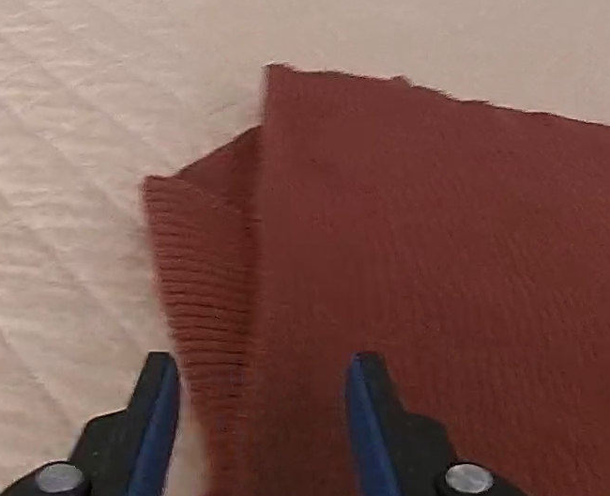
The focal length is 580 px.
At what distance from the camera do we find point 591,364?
0.17m

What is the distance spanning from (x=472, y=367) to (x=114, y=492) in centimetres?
11.3

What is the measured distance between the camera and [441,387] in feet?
0.50

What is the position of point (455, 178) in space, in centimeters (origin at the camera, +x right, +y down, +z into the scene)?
(5.8, -2.6, 21.5)

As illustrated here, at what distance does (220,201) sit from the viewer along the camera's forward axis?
187 millimetres

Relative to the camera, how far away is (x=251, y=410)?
5.44 inches

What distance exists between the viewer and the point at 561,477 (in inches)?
5.55

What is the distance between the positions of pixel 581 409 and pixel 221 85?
20.1 cm

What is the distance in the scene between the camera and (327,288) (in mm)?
166

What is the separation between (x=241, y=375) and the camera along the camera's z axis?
0.15m

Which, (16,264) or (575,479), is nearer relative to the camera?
(575,479)

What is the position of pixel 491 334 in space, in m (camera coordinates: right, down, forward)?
(0.057, 0.027, 0.169)

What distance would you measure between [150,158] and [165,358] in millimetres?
126

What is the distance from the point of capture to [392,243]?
184mm

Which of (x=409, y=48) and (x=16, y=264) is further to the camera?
(x=409, y=48)

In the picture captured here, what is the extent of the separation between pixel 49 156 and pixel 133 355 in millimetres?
98

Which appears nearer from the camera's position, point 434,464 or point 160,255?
point 434,464
